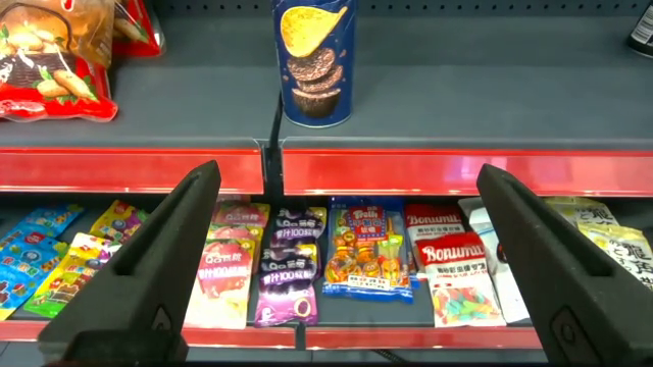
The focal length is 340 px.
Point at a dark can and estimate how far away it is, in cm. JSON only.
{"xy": [313, 21], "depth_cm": 23.2}
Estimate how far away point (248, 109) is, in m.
0.317
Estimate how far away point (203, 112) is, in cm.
31.5
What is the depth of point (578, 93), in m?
0.337
